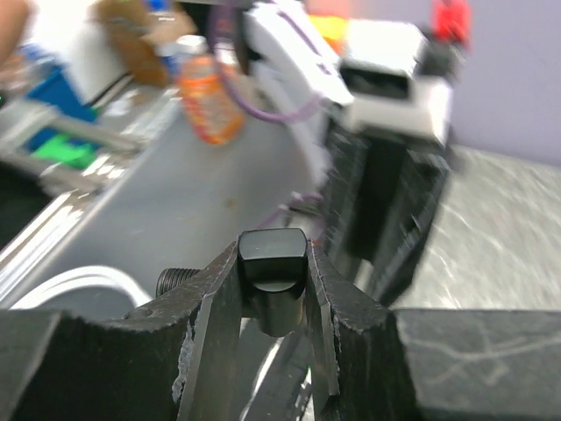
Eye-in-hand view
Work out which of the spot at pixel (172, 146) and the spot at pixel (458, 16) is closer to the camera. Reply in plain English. I'd say the spot at pixel (458, 16).
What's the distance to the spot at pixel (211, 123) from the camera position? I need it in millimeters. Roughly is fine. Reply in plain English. It's about 659 mm away.
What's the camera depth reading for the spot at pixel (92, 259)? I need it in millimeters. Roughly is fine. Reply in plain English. I'd say 580 mm.
